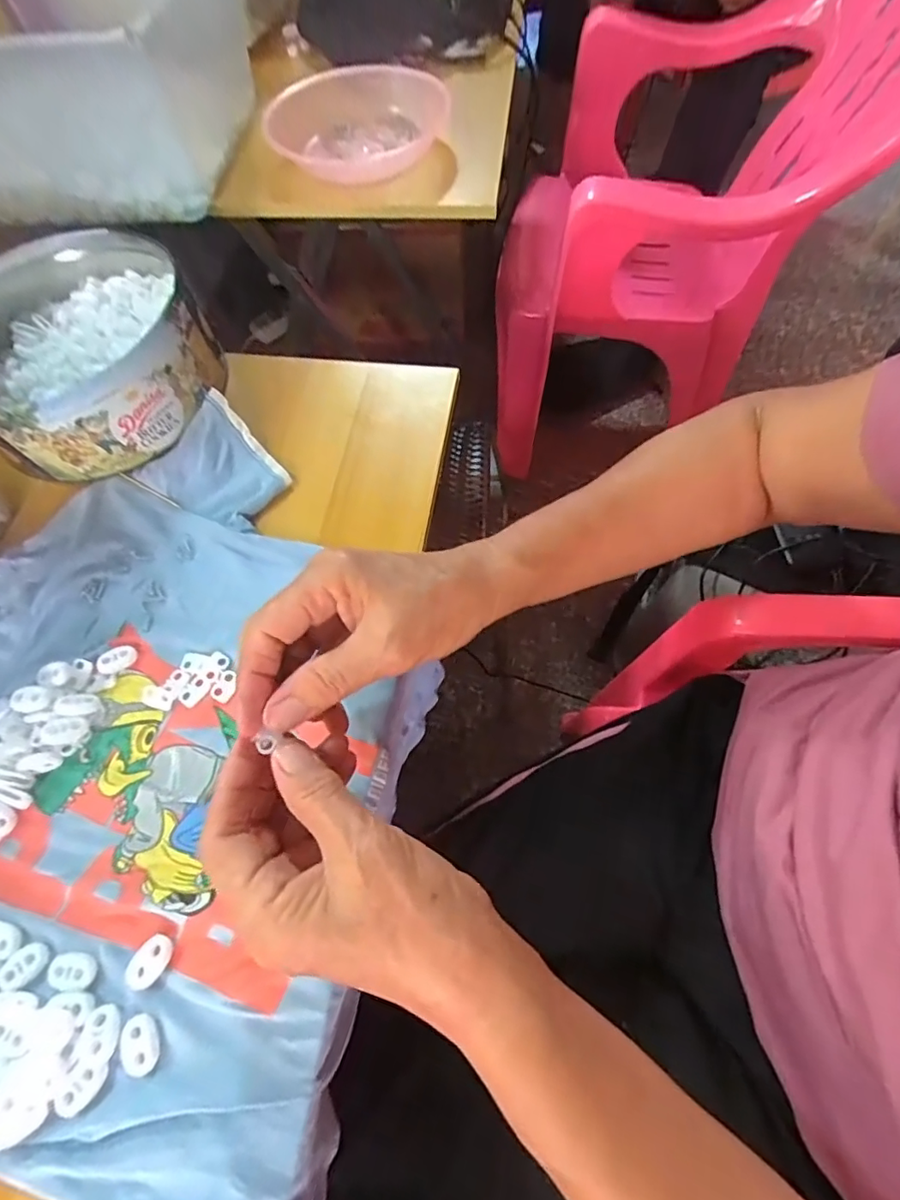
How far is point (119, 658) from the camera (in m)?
0.33
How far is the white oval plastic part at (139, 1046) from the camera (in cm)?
24.6
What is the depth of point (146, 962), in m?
0.26
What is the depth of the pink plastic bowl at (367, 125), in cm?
56.4
